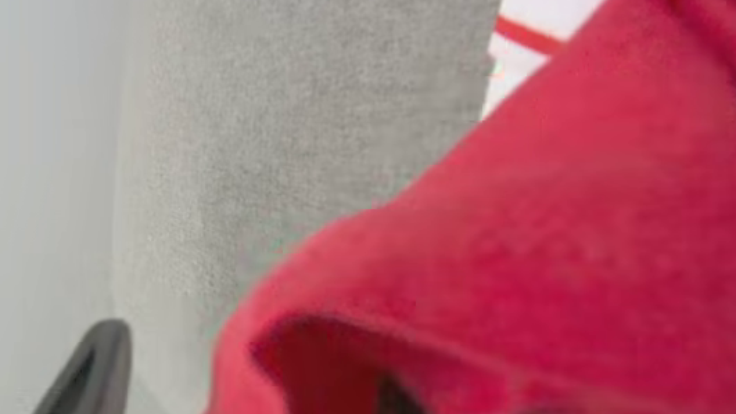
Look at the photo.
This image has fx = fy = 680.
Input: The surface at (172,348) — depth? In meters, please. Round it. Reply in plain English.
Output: The distance from the camera to the surface at (172,348) is 0.36 meters.
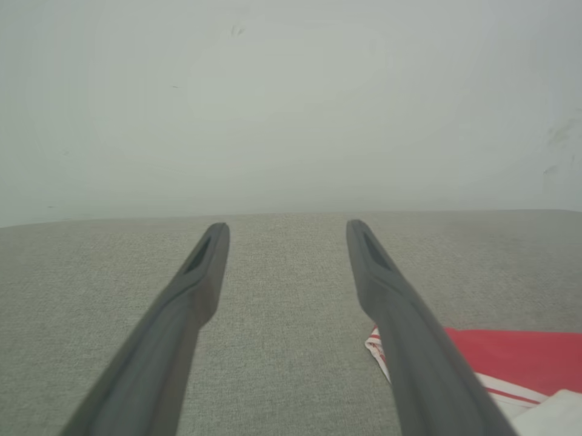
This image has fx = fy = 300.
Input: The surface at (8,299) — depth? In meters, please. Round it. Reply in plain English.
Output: The distance from the camera to the surface at (8,299) is 0.29 meters.
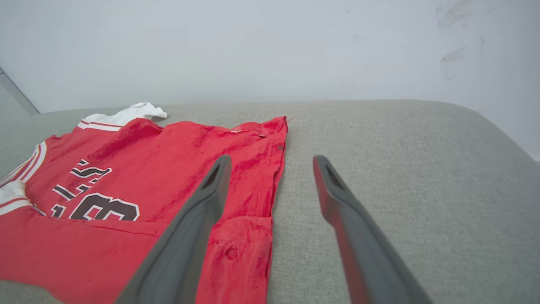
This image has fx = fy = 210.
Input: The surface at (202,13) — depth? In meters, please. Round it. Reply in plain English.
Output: The distance from the camera to the surface at (202,13) is 0.47 meters.
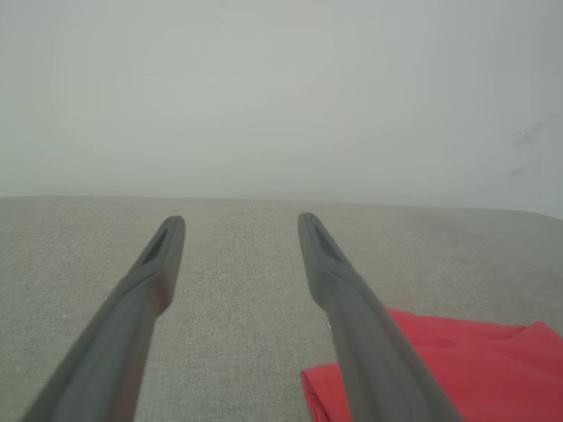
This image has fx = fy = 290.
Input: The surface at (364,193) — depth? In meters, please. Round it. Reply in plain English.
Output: The distance from the camera to the surface at (364,193) is 0.71 meters.
